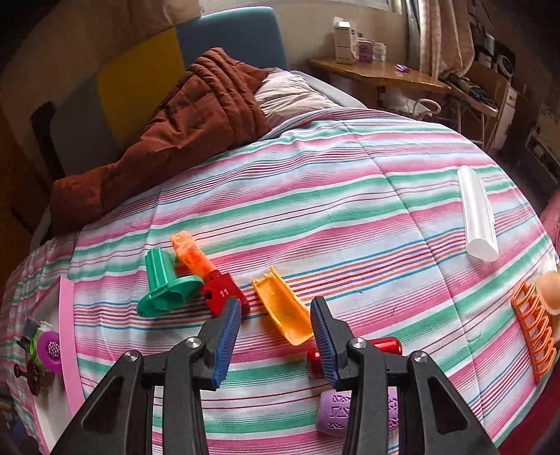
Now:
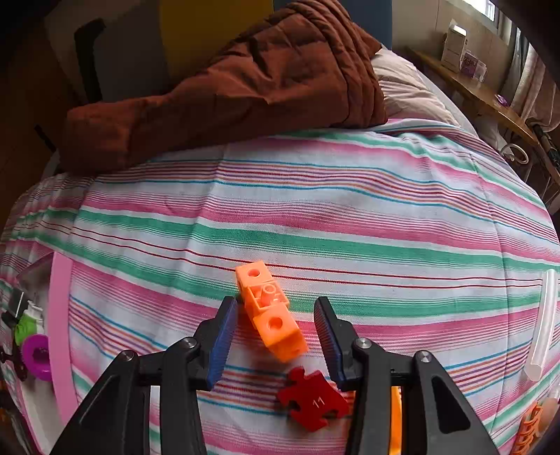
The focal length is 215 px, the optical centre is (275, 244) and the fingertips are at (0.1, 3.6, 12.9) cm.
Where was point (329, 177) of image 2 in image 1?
[223, 179]
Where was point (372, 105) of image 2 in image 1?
[252, 124]
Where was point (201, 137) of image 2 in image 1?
[145, 181]
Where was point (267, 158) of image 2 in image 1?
[187, 182]
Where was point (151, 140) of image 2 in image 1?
[115, 192]
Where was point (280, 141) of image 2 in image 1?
[194, 170]
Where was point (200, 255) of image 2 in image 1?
[153, 245]
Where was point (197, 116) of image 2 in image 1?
[140, 169]
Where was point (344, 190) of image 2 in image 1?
[232, 182]
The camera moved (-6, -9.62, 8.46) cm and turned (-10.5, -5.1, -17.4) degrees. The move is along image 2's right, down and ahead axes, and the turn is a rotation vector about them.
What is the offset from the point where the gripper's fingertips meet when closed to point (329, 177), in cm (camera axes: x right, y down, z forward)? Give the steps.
Match in image 1: (223, 179)
Lens distortion: too large to triangulate
Estimated depth ~ 18.7 cm
Right of the camera ~ 5.0 cm
Down from the camera ~ -6.1 cm
Offset = (right, down, depth) - fingertips = (5.0, -6.1, 18.7) - (0.1, 3.6, 12.9) = (4.9, -9.7, 5.8) cm
Between the fingers? no
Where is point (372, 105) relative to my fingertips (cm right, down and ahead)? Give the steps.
Match in image 1: (252, 124)
Lens distortion: too large to triangulate
Estimated depth ~ 21.1 cm
Right of the camera ~ 12.3 cm
Down from the camera ~ -17.6 cm
Offset = (right, down, depth) - fingertips = (12.3, -17.6, 21.1) - (0.1, 3.6, 12.9) = (12.2, -21.2, 8.2) cm
Between the fingers? no
